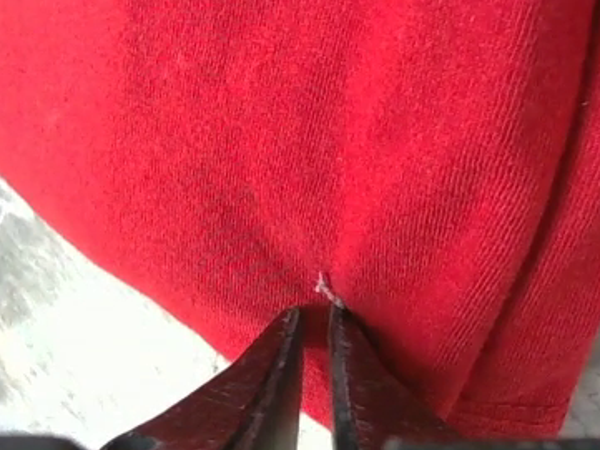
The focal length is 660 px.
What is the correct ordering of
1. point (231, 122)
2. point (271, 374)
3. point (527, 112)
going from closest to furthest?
point (527, 112)
point (271, 374)
point (231, 122)

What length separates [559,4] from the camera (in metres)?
0.078

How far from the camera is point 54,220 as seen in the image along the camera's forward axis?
0.186 metres

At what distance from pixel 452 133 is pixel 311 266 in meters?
0.050

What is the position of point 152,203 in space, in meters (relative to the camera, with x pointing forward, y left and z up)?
(0.151, 0.033, 0.005)

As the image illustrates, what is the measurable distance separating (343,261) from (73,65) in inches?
3.36

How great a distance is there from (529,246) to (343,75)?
4.3 centimetres

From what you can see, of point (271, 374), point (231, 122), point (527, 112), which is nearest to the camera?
point (527, 112)

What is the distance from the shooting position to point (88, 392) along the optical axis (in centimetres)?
29.2

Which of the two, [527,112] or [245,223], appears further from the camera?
[245,223]

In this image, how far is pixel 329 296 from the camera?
0.435 feet

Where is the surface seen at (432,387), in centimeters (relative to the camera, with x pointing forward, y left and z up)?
(11.2, -2.3, -2.8)

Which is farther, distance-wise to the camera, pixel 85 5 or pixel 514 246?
pixel 85 5

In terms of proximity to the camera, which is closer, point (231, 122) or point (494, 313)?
point (494, 313)

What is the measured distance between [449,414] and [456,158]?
0.036 meters

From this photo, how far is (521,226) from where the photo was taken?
9.1 centimetres

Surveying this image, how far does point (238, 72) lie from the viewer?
0.419ft

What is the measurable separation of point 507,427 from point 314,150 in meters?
0.062

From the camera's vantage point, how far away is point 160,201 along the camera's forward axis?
0.491ft

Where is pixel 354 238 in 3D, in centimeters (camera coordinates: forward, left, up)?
(11.7, -1.0, -0.2)

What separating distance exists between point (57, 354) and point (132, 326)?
8.4cm

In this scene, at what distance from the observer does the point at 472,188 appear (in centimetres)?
9.3

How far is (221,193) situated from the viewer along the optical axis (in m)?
0.140
